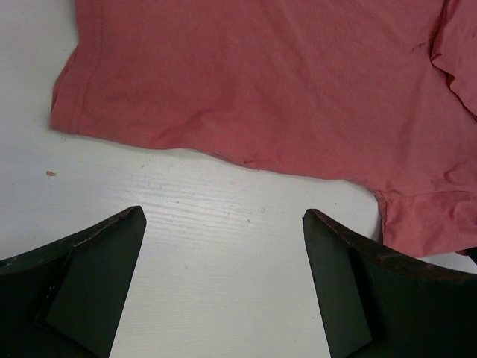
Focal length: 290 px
**In gripper-forward terms, how far away is the cloth at (320, 89) from the tips?
1) 75.2 cm
2) 19.1 cm
3) 30.2 cm
4) 47.6 cm**
2

**Must the jaws be moved left so they line up with the cloth at (320, 89)?
1) No
2) Yes**
1

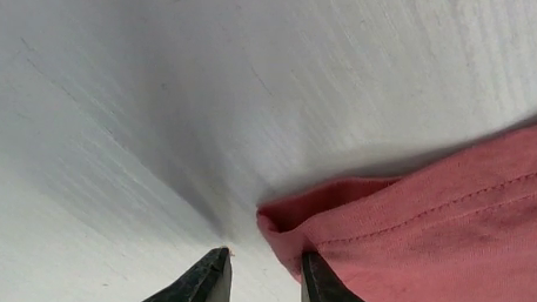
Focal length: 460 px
**Must the jaws be moved left so they line up with the cloth at (532, 230)?
1) Yes
2) No**
2

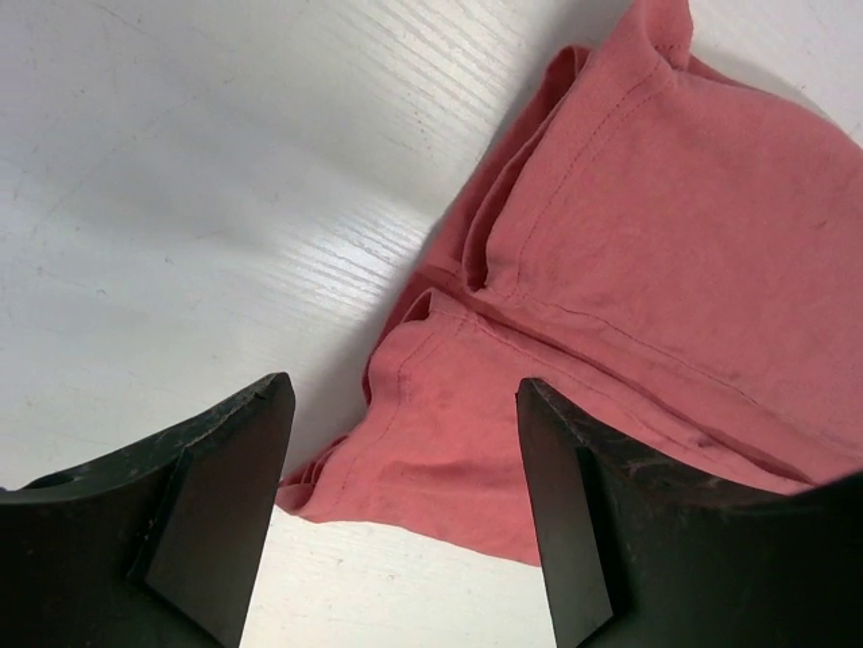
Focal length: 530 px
**Must the jaws be moved left so they line up with the fabric at (649, 253)?
1) Yes
2) No**
2

